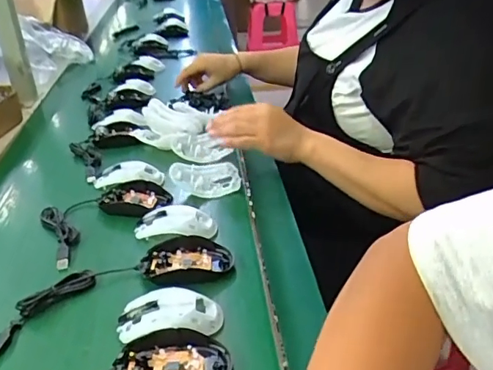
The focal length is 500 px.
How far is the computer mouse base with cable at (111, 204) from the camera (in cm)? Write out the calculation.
Opposite edges: (56, 267), (171, 194)
Real span ~ 18.5 cm
Span in pixels = sqrt((171 - 56)**2 + (267 - 194)**2) = 136 px
Depth = focal length * real span / span in pixels = 500 * 18.5 / 136 = 68.0 cm
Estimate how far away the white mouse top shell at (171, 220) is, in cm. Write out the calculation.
Opposite edges: (134, 229), (217, 227)
Real span ~ 10.6 cm
Span in pixels = sqrt((217 - 134)**2 + (229 - 227)**2) = 83 px
Depth = focal length * real span / span in pixels = 500 * 10.6 / 83 = 63.9 cm
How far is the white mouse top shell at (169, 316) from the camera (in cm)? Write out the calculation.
Opposite edges: (118, 320), (222, 310)
Real span ~ 10.5 cm
Span in pixels = sqrt((222 - 118)**2 + (320 - 310)**2) = 104 px
Depth = focal length * real span / span in pixels = 500 * 10.5 / 104 = 50.5 cm
